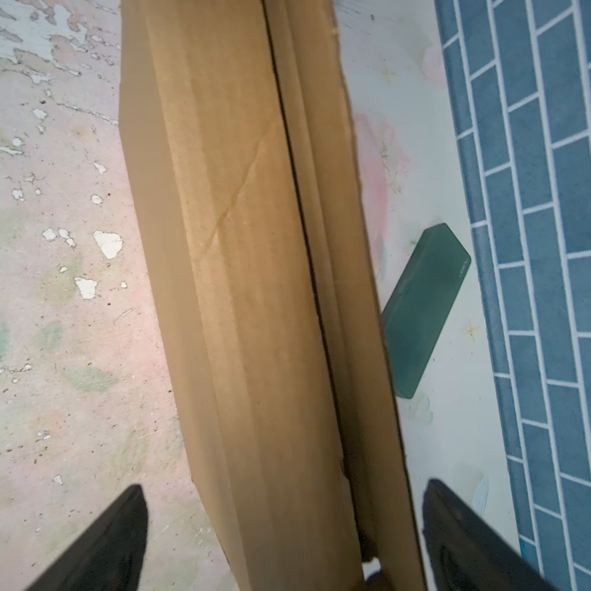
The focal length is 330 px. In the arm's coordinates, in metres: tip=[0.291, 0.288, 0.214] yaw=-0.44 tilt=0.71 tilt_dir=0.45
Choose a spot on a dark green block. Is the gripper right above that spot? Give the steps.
Dark green block: at (420, 302)
Going straight down, the gripper lands at: (157, 391)
Offset right in the picture ~ 0.283 m
Offset up in the picture ~ 0.077 m
Picture right, in the arm's axes = (cos(yaw), sin(yaw)) = (cos(-0.44), sin(-0.44)) = (0.905, -0.426)
Picture up, in the arm's axes = (-sin(yaw), cos(yaw)) = (0.426, 0.905)
Move = offset right * picture right + offset up * picture up = 0.283 * (0.905, -0.426) + 0.077 * (0.426, 0.905) = (0.289, -0.051) m
Goal = tip + move = (0.291, 0.288) + (0.289, -0.051) = (0.580, 0.237) m
Length of the move = sqrt(0.289**2 + (-0.051)**2) = 0.293 m
Lined up (within 0.02 m)? 0.293 >= 0.02, so no
